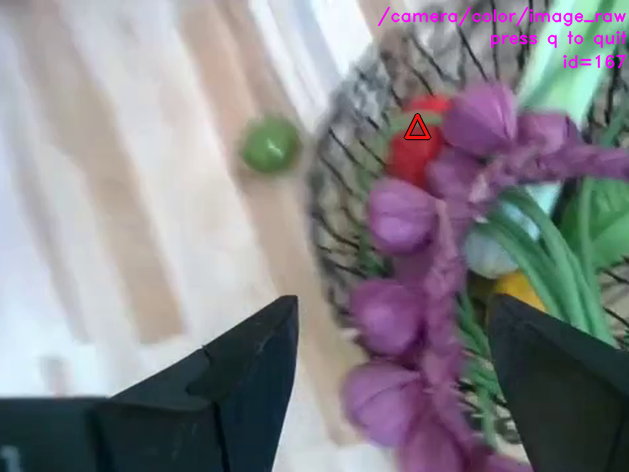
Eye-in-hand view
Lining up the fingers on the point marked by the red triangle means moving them 4 cm to the right and 2 cm up.
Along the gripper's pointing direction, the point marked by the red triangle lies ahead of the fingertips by 23 cm.
